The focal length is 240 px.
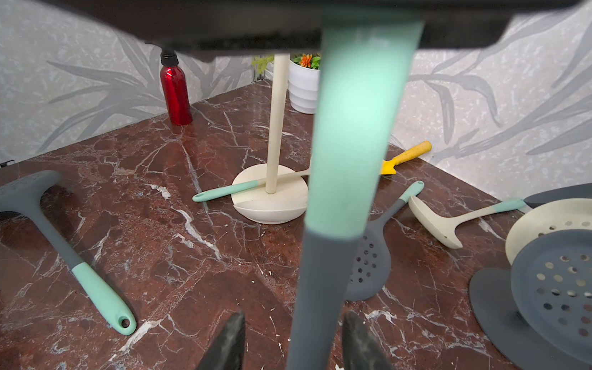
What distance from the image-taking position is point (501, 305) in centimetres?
34.3

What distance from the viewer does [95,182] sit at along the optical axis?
1.314 ft

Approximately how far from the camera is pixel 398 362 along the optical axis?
0.927ft

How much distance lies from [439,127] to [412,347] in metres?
0.442

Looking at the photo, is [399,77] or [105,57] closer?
[399,77]

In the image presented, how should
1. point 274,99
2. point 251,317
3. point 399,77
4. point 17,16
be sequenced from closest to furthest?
point 399,77
point 251,317
point 274,99
point 17,16

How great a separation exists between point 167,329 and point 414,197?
410mm

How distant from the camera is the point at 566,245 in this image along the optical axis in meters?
0.232

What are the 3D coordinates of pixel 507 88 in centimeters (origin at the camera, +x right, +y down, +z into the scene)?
(39.3, -16.8, 45.6)

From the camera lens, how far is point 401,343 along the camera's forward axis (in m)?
0.296

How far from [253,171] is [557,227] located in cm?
42.2

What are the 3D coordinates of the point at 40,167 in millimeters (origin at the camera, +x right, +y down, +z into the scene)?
(-441, -28, 407)

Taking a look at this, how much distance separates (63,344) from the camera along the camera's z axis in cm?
25.0

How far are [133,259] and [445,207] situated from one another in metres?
0.533

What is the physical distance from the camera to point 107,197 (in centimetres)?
38.3

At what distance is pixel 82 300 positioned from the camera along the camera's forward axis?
0.918ft

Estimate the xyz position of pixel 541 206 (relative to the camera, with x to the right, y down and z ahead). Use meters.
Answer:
(0.289, 0.024, 0.290)

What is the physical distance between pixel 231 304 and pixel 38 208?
28.0cm

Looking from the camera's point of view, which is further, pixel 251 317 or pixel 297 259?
pixel 297 259

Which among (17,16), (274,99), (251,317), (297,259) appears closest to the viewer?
(251,317)

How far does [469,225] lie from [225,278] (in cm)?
43.3

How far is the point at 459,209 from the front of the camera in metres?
0.474
